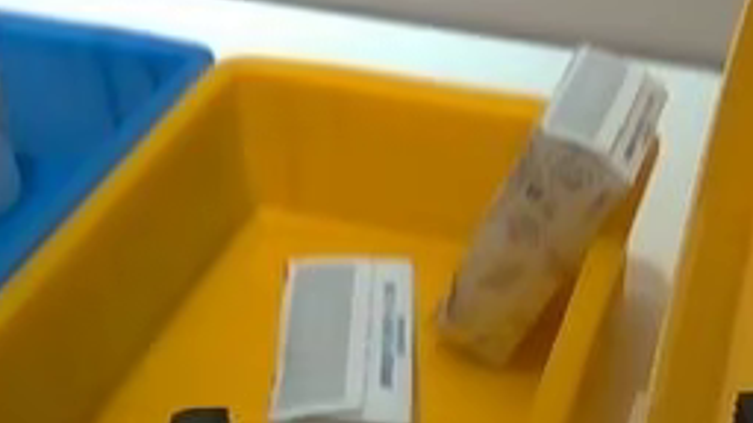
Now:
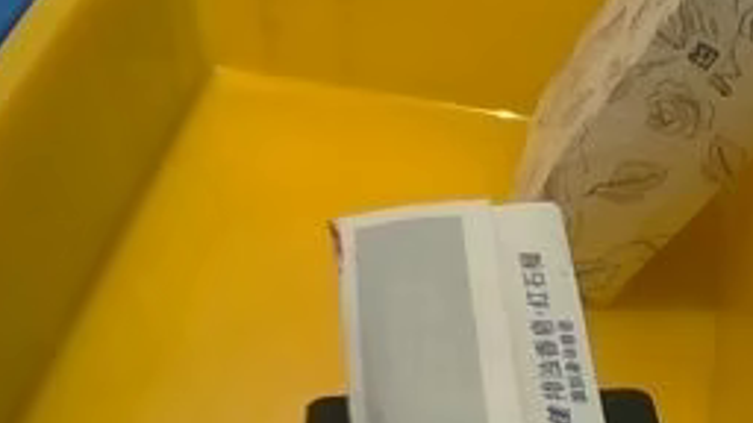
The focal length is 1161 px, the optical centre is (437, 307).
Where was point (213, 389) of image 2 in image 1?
[225, 405]
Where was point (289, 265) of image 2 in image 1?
hidden
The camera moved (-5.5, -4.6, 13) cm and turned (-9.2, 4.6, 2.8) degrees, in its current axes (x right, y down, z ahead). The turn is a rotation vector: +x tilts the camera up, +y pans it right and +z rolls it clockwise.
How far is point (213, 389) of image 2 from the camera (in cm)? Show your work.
Same point in image 1: (225, 405)
Lens distortion: small
With the camera's turn undone = (225, 405) rotated by (9.2, -4.6, -2.8) degrees = (128, 231)
Parallax in y = 231 - 389 = -158 px
Pixels from centre = 231 - 307 = -76 px
Depth = (focal length · move down - pixels from centre · move ahead) / parallax = (1161 · (-4.6) - (-76) · 13) / (-158) = (-5340.6 - (-988)) / (-158) = -4352.6 / (-158) = 27.5 cm
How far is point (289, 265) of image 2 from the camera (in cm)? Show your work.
Same point in image 1: hidden, so can't triangulate
Estimated depth ≈ 29.6 cm
